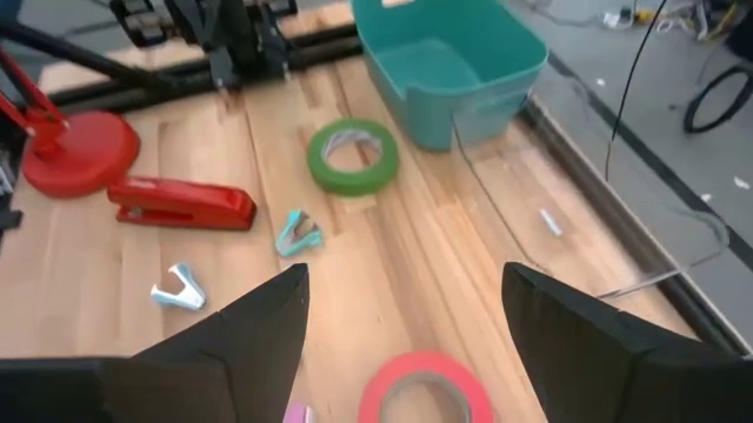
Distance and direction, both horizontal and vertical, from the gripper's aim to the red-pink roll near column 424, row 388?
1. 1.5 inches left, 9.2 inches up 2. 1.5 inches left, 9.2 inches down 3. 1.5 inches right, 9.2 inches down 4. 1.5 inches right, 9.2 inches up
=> 3
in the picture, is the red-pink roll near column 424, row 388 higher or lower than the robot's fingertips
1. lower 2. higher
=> 1
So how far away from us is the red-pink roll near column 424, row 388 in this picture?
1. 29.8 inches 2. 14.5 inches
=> 2
